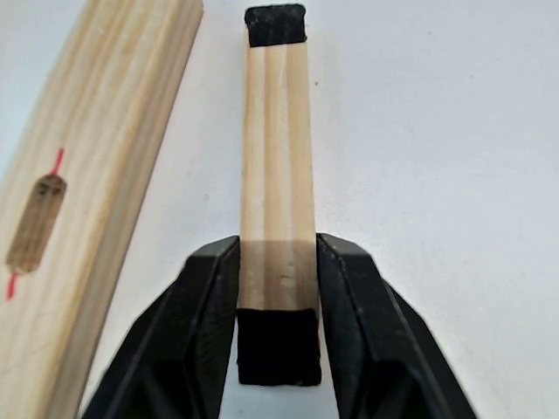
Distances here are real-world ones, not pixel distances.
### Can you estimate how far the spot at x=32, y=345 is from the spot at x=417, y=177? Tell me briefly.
approx 15.5 centimeters

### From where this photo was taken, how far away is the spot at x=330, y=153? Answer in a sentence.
Its depth is about 12.0 centimeters.

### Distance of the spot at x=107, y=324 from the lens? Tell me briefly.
10.8 centimeters or so.

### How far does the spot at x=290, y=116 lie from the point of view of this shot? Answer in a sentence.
I'd estimate 10.7 centimeters.

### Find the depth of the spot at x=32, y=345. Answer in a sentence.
I'd estimate 8.6 centimeters.

